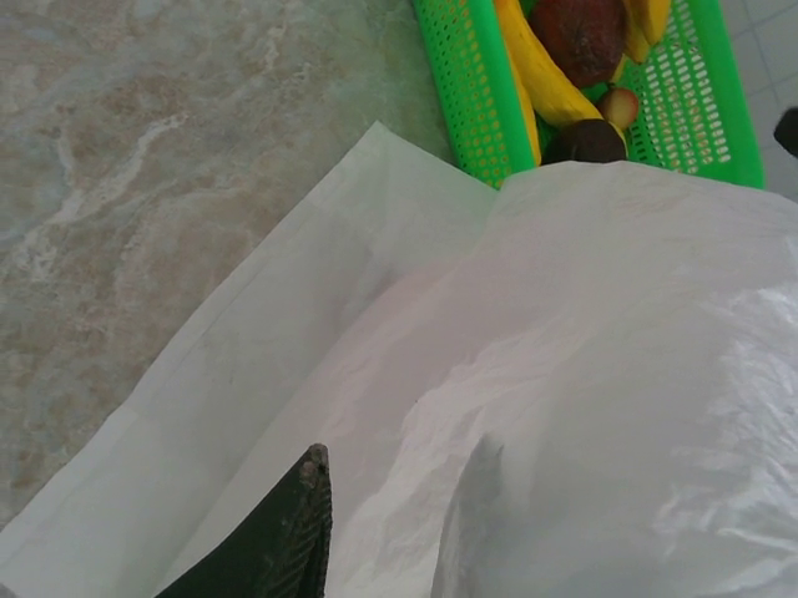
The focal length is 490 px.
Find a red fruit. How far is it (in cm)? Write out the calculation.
Position in the image: (582, 31)
Opposite edges: (543, 43), (624, 43)
Size in pixels = 624 − 543 = 81 px
Real size ≈ 6.2 cm
Depth = focal length × real size ÷ size in pixels = 490 × 6.2 ÷ 81 = 37.5 cm
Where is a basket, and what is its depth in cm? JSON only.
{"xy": [691, 130], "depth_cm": 41.5}
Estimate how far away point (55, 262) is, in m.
0.24
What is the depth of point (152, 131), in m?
0.27
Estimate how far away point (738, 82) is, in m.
0.39
